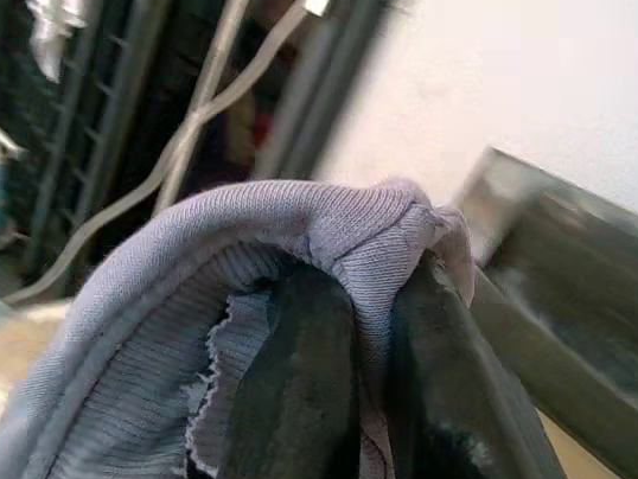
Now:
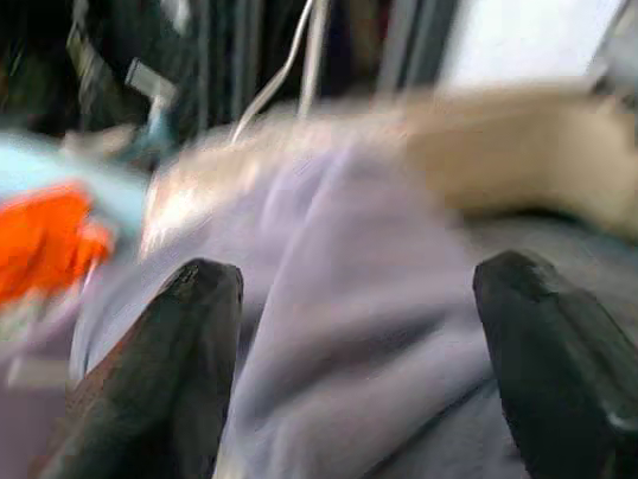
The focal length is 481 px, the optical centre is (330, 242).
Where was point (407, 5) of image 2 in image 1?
[290, 135]
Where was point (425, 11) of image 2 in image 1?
[305, 145]
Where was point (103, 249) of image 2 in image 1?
out of view
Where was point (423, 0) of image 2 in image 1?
[306, 135]
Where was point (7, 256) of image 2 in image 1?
out of view
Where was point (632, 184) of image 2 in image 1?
hidden
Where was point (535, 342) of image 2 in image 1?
on the gripper
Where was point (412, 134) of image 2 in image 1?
hidden
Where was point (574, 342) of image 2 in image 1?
on the gripper
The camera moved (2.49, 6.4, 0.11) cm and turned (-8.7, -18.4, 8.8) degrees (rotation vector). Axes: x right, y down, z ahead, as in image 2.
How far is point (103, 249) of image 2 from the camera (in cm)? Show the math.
Same point in image 1: out of view, so can't triangulate
Depth ≈ 54.3 cm
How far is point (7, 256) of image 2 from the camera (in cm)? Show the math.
Same point in image 1: out of view, so can't triangulate
Depth ≈ 49.9 cm
